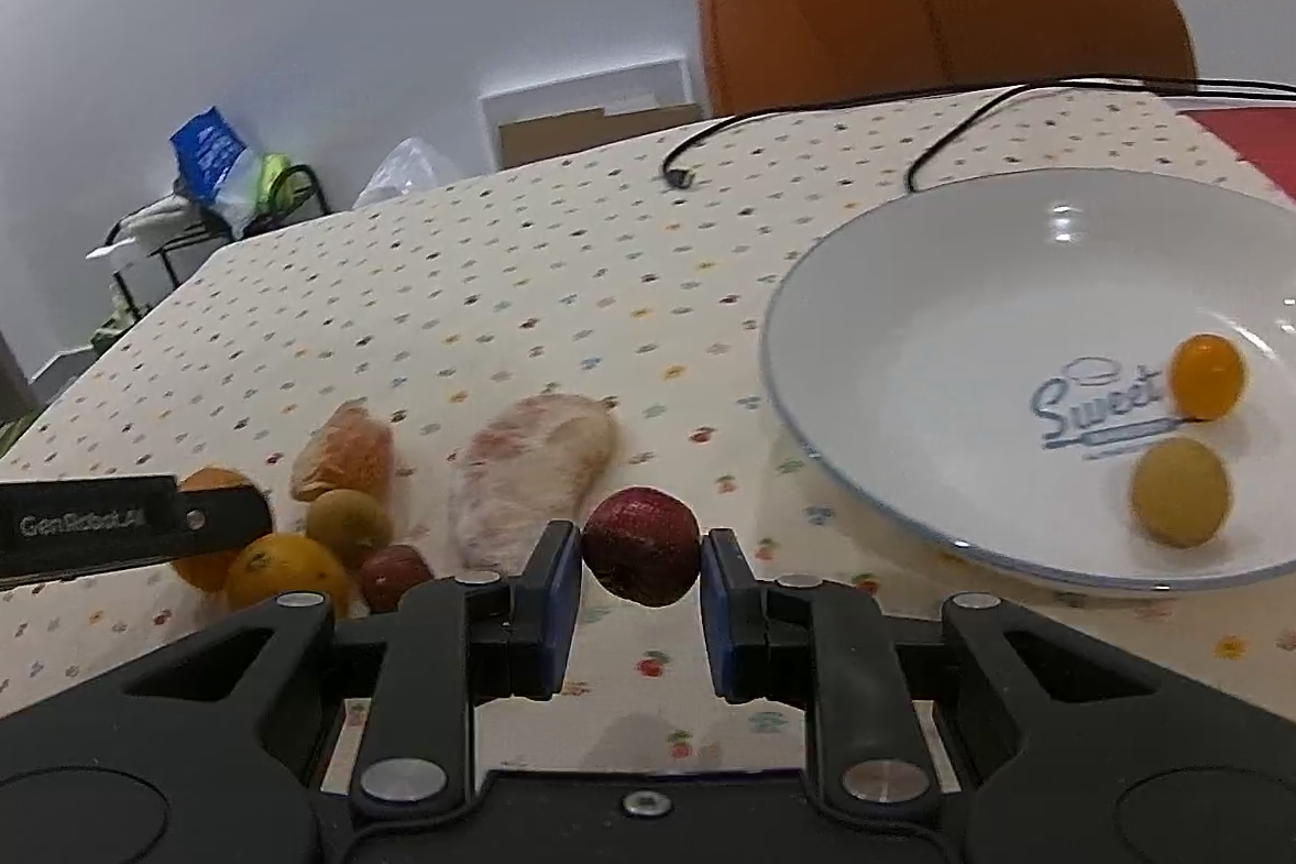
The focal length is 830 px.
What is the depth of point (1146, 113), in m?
0.416
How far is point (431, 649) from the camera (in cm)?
7.9
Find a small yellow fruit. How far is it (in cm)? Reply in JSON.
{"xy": [1182, 496], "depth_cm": 16.2}
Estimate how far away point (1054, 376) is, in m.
0.236
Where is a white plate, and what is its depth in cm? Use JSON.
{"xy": [967, 352], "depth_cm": 25.5}
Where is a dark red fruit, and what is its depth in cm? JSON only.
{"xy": [637, 542], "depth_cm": 12.9}
